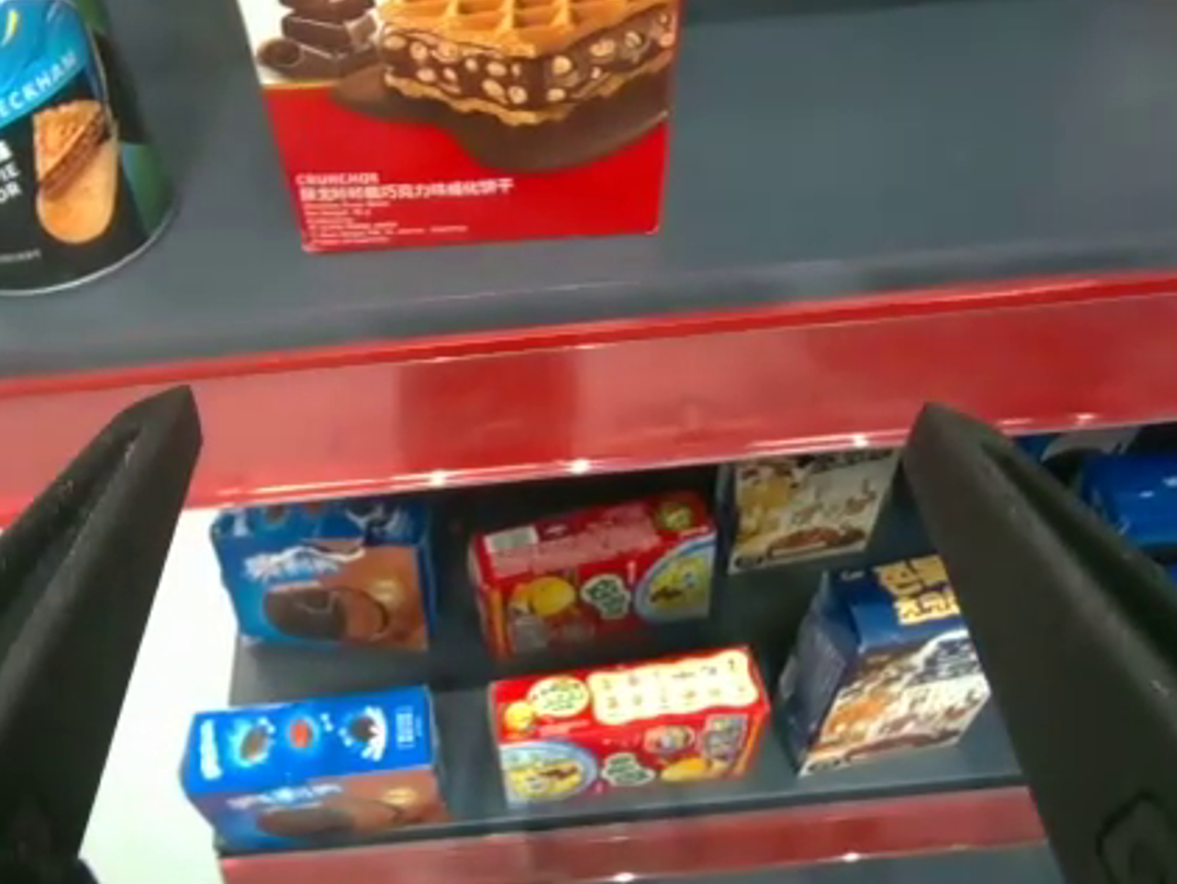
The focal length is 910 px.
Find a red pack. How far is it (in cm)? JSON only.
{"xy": [595, 570], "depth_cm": 56.4}
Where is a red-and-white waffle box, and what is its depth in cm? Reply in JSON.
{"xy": [467, 93], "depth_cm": 21.0}
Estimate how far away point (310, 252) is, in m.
0.25
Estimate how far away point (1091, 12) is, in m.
0.30
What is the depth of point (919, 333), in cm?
22.7
